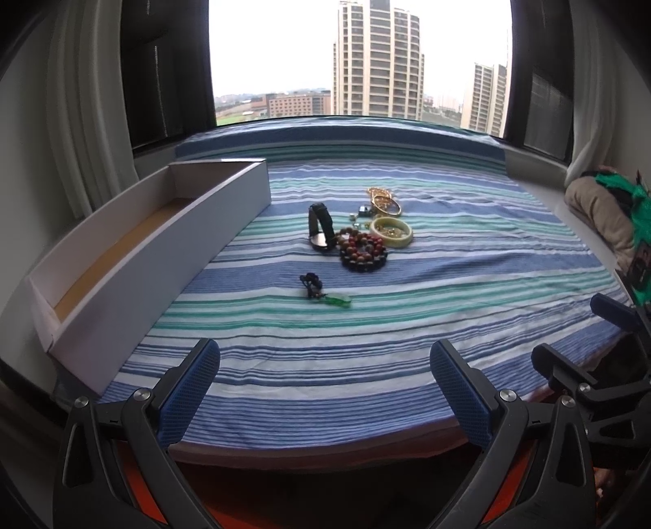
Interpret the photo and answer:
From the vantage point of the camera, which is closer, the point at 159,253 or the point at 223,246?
the point at 159,253

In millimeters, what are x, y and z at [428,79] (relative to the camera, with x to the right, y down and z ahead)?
(423, -763, 726)

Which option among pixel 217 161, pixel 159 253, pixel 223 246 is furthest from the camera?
pixel 217 161

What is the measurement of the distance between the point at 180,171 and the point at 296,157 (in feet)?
1.20

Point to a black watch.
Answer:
[319, 228]

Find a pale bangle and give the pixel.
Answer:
(392, 232)

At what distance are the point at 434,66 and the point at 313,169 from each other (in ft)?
2.33

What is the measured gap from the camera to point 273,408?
0.21 m

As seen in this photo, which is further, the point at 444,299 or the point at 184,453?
the point at 444,299

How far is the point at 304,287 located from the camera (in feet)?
1.09

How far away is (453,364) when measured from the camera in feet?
0.28

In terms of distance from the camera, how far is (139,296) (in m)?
0.25

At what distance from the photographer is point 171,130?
0.74 meters

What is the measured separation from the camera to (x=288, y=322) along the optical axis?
0.29 m

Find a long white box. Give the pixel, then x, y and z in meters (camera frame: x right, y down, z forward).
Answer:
(162, 244), at (-0.207, -0.033, 0.277)

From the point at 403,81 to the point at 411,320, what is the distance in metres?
0.94

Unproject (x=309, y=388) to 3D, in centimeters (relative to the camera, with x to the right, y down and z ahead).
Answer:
(-1.3, 11.7, 22.9)

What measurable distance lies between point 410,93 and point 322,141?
45.4 centimetres

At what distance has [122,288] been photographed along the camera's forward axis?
222mm

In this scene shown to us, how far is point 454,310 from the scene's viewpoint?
29.6 cm

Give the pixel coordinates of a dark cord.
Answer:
[313, 284]

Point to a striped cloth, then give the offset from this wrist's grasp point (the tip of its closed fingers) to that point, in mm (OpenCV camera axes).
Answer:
[366, 346], offset (48, 50, 135)
